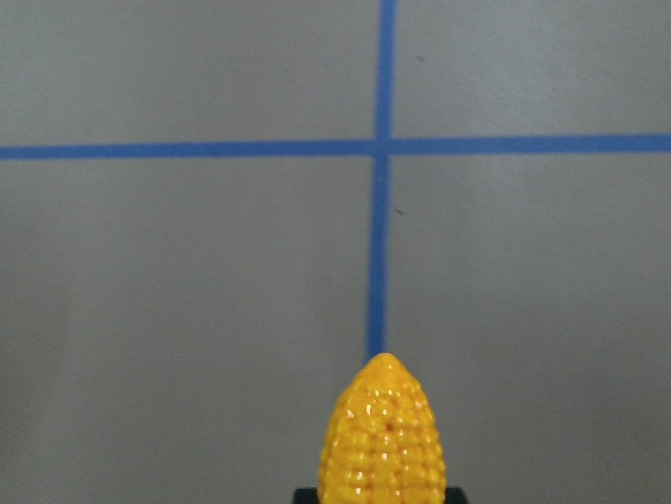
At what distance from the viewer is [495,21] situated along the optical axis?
28.9 centimetres

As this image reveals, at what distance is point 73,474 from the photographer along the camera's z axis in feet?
0.903

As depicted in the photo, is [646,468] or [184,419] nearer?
[646,468]

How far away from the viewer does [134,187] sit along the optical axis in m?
0.313

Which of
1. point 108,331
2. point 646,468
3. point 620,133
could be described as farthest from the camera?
point 108,331

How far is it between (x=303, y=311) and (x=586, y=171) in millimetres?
168

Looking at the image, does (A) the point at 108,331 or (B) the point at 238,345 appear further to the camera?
(A) the point at 108,331

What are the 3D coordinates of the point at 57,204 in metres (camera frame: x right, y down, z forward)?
(-0.188, -0.031, 0.325)

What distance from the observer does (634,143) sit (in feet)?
0.828

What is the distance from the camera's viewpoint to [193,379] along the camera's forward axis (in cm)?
27.3

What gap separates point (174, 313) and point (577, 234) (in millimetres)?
226

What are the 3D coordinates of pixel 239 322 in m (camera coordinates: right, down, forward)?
(-0.055, 0.041, 0.275)

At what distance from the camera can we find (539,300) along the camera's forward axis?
0.795ft

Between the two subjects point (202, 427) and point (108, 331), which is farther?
point (108, 331)

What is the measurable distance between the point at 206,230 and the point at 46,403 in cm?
14.1

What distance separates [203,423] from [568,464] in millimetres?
185

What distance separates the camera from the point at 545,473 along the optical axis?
0.222 m

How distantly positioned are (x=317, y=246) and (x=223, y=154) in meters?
0.088

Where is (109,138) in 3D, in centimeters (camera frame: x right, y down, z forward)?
(-15.4, -7.6, 32.9)

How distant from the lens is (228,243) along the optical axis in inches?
11.37

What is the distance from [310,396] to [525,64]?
22.2 cm

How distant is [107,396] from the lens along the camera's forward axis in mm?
282

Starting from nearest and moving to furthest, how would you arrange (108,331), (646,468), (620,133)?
1. (646,468)
2. (620,133)
3. (108,331)
